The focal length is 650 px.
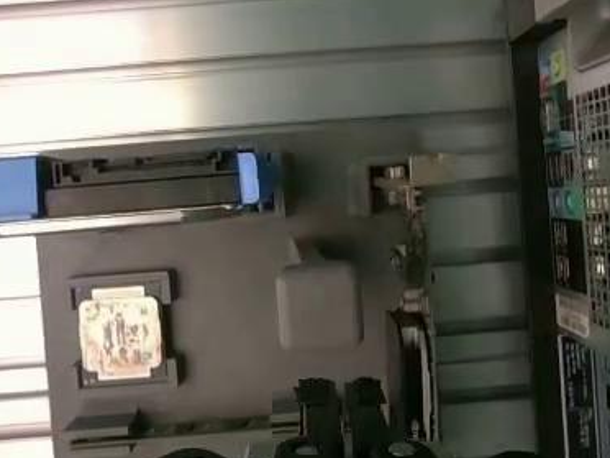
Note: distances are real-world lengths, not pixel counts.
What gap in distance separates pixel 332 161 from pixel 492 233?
10.2 cm

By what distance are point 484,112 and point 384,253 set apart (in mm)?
100

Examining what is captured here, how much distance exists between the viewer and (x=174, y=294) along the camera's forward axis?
36.0cm

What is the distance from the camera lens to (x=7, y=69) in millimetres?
359

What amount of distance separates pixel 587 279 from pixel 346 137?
0.14m

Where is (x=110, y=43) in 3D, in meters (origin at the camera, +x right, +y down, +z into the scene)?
(-0.111, -0.105, 0.360)

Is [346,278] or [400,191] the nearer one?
[346,278]

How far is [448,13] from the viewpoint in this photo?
364 millimetres

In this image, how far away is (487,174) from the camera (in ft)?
1.22

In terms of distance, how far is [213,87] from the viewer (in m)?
0.36

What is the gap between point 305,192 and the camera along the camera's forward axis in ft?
1.18

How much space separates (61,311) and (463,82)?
261mm

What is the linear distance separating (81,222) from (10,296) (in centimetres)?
18.2

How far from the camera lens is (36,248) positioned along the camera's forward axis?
0.36 meters

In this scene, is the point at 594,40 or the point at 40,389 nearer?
the point at 594,40

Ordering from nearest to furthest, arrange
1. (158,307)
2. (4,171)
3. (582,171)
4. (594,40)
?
(4,171), (594,40), (582,171), (158,307)

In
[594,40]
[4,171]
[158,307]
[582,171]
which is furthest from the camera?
[158,307]

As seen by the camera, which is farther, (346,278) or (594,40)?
(594,40)

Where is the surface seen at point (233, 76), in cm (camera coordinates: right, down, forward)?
(-4.1, -8.7, 36.2)

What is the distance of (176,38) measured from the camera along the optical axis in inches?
14.19

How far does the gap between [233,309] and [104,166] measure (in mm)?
166

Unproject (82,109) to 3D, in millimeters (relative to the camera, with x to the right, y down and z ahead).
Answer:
(-126, -68, 361)

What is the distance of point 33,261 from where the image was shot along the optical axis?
14.33 inches
